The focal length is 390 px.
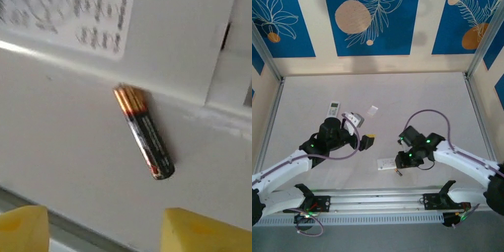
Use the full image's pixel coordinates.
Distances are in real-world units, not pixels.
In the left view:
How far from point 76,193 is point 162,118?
0.06m

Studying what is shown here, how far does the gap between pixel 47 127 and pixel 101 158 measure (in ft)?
0.10

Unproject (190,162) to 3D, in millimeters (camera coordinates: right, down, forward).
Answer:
(27, 15, 168)

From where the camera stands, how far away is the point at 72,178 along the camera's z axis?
0.632 feet

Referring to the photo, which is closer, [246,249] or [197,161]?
[246,249]

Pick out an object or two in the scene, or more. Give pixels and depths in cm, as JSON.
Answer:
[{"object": "white rectangular remote control", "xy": [83, 17], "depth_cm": 13.8}]

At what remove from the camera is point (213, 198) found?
0.17 m

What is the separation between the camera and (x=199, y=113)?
0.518ft

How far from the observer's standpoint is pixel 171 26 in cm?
13.0

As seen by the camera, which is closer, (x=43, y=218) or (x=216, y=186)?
(x=43, y=218)

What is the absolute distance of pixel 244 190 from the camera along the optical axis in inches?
6.53

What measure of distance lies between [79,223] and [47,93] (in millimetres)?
71

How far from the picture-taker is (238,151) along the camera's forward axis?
0.16 metres

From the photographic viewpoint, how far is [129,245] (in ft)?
0.65

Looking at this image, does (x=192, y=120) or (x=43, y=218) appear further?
(x=192, y=120)

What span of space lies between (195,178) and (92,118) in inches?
2.02

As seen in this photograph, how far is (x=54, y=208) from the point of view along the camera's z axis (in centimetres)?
20.5

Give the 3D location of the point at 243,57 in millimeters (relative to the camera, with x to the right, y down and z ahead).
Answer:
(39, -23, 131)
